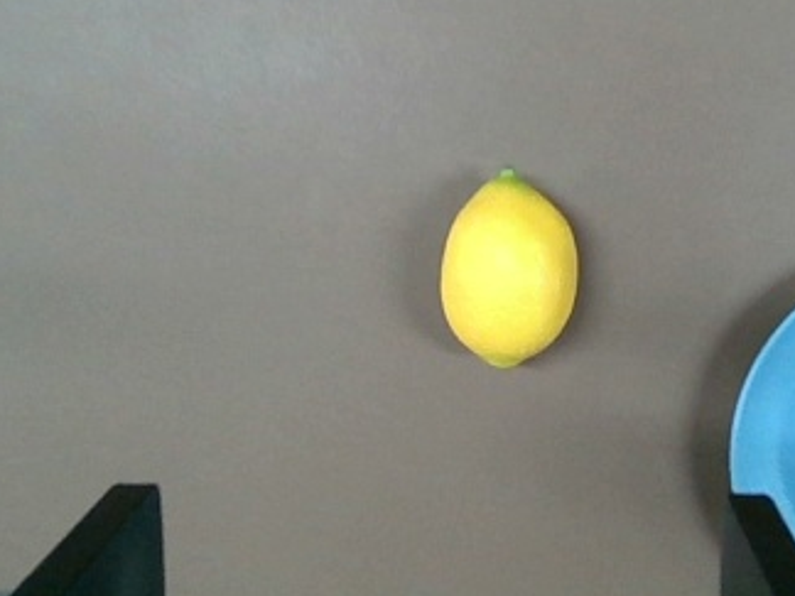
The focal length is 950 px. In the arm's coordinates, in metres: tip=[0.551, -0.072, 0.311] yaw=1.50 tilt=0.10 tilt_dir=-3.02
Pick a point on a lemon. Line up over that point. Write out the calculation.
Lemon: at (509, 261)
Spot straight below the gripper: (493, 323)
Offset right in the image ≈ 0.007 m
Offset up in the image ≈ 0.028 m
Image right, in the arm's axes = (cos(yaw), sin(yaw)) = (cos(1.50), sin(1.50)) = (0.071, 0.997)
Image up, in the arm's axes = (-sin(yaw), cos(yaw)) = (-0.997, 0.071)
Move = offset right × image right + offset up × image up = 0.007 × (0.071, 0.997) + 0.028 × (-0.997, 0.071) = (-0.027, 0.009) m
Goal = tip + move = (0.551, -0.072) + (-0.027, 0.009) = (0.524, -0.063) m
Length of the move = √((-0.027)² + 0.009²) = 0.028 m
Lined up before the move (within 0.02 m)? 0.028 ≥ 0.02, so no
